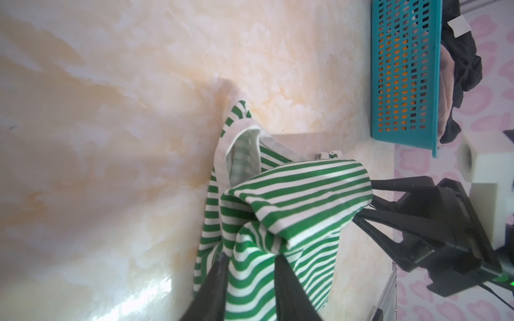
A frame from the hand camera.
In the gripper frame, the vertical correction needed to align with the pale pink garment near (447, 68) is 8.1 centimetres up.
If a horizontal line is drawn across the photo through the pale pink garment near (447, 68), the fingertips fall below it.
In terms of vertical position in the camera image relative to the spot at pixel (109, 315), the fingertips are further up.
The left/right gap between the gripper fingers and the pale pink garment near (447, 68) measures 31.3 centimetres to the right.
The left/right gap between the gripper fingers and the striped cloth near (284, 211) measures 2.2 centimetres to the right.
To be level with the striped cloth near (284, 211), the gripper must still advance 2.7 centimetres.
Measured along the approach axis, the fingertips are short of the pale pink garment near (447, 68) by 24.9 centimetres.
